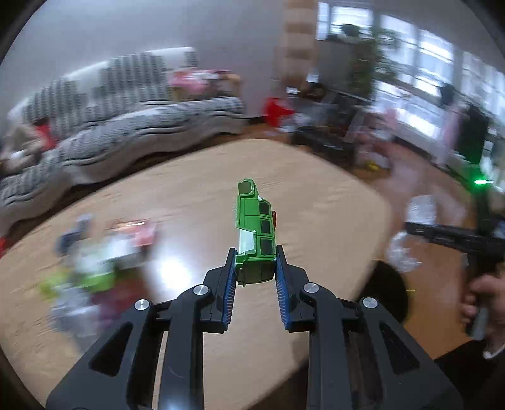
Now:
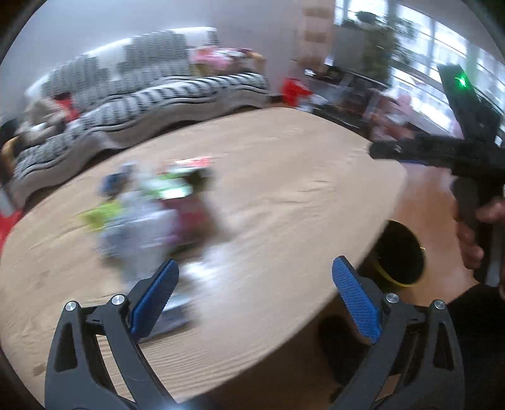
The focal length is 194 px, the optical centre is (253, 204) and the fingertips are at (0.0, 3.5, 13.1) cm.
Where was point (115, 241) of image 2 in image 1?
[59, 322]
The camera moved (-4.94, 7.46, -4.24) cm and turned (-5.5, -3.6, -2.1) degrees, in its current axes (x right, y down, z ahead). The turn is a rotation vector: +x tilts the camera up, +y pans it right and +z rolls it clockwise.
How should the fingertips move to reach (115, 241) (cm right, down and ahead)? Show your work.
In image 1: (59, 322)
Lens distortion: too large to triangulate
Estimated depth ≈ 17.2 cm
Right of the camera ≈ -15.3 cm
Down from the camera ≈ 4.1 cm
From the fingertips = (right, down, depth) - fingertips = (-15.3, 4.1, 17.2) - (0.0, 3.5, 13.1) = (-15.3, 0.6, 4.1) cm
Is that point where the fingertips would close? no
